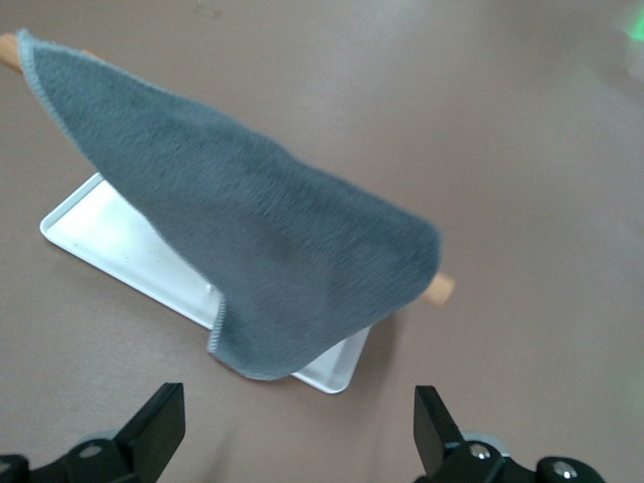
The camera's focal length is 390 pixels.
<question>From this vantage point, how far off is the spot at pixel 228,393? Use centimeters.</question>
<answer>25.6 cm.</answer>
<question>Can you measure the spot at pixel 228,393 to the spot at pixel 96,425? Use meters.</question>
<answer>0.077 m.</answer>
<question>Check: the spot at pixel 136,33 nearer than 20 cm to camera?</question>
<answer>No.</answer>
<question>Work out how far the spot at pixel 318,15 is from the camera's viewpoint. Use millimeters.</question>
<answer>506 mm.</answer>
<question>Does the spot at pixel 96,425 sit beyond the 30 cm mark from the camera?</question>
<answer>No.</answer>
